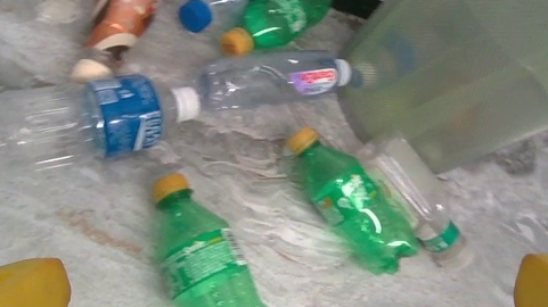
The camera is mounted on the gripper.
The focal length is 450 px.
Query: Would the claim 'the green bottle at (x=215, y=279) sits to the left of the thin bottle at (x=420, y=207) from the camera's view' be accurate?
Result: Yes.
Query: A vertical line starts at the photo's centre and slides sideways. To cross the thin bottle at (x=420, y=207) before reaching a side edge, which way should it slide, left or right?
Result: Right.
